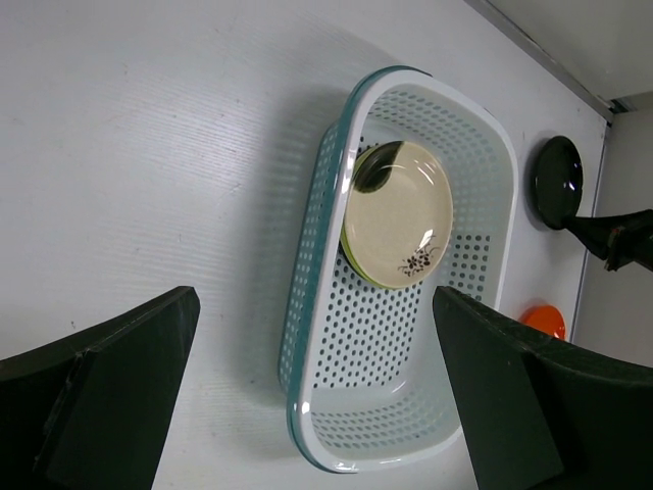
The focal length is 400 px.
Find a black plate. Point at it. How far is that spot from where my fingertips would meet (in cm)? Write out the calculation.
Where the fingertips would meet: at (313, 294), depth ≈ 14.9 cm
Black plate: at (556, 173), depth ≈ 64.0 cm
Ahead = object depth − fingertip depth = 64.0 − 14.9 = 49.1 cm
Right of the fingertips ≈ 37.3 cm
Down from the fingertips ≈ -14.2 cm
Straight-line distance = √(ahead² + right² + down²) = √(49.1² + 37.3² + (-14.2)²) = 63.3 cm
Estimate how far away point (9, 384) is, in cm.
6.4
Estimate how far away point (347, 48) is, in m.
0.41
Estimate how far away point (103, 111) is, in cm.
29.1
